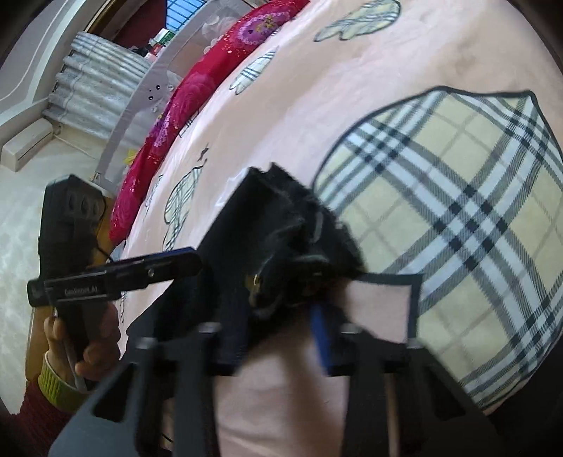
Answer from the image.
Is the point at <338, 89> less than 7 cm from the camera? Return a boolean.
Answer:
False
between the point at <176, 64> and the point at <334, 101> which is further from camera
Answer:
point at <176, 64>
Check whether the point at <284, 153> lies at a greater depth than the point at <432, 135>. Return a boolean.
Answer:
True
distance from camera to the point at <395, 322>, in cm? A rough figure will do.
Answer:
9
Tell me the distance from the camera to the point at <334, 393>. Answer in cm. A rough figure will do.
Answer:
9
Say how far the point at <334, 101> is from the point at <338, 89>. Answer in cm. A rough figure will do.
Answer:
2
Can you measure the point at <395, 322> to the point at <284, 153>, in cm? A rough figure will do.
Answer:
17
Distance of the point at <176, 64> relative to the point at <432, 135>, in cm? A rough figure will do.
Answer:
178
